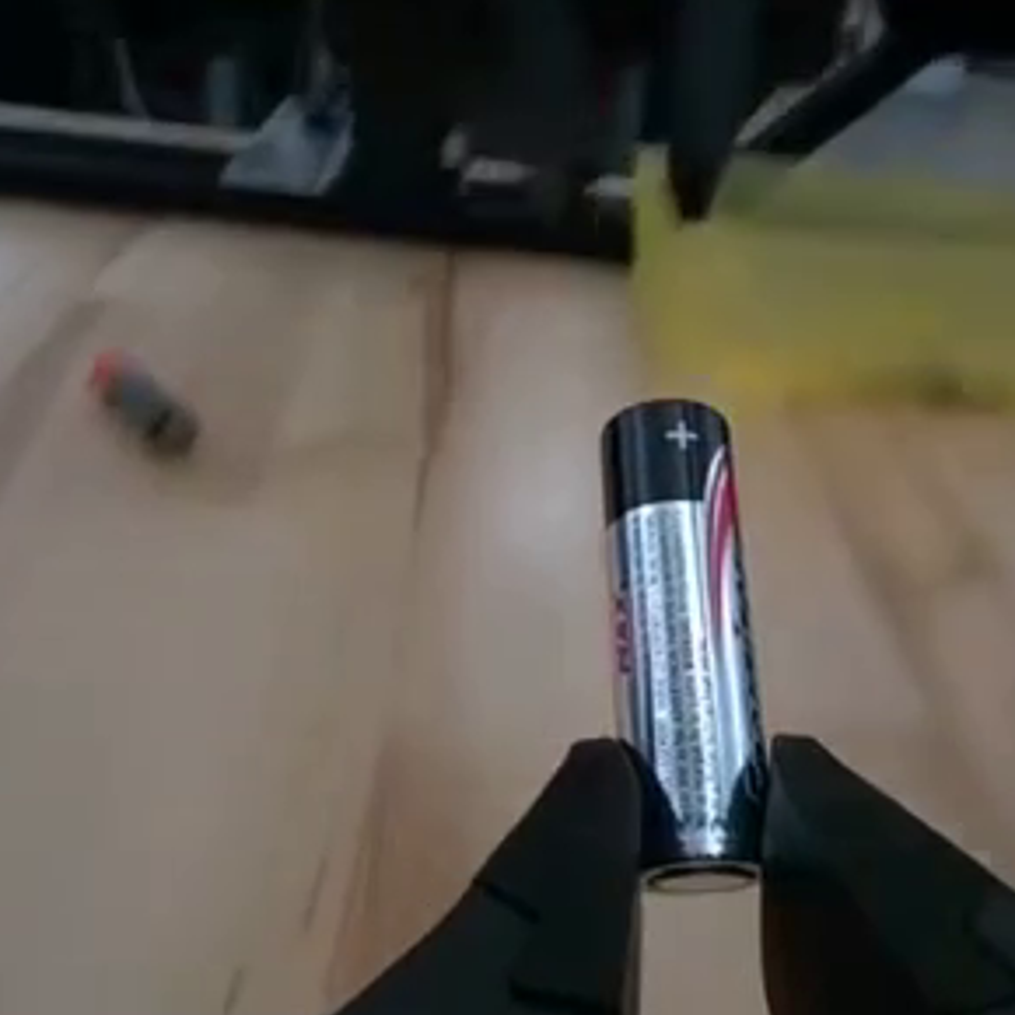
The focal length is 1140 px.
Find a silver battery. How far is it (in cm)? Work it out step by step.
Position in the image: (684, 670)
Endpoints: (613, 649), (749, 634)
Size in the image = √((749 - 613)² + (649 - 634)²) = 137 px
Real size ≈ 1.2 cm
Depth = focal length · real size / size in the image = 1140 · 1.2 / 137 = 10.0 cm
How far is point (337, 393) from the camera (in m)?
0.405
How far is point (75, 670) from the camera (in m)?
0.260
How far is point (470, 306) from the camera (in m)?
0.498
